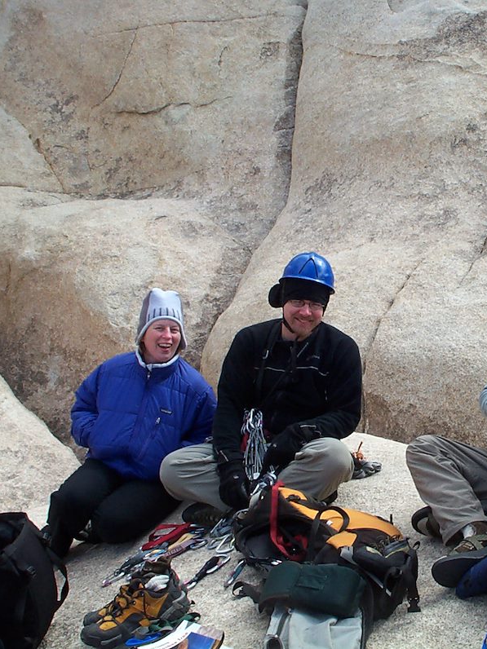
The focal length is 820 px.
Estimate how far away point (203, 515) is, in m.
5.01
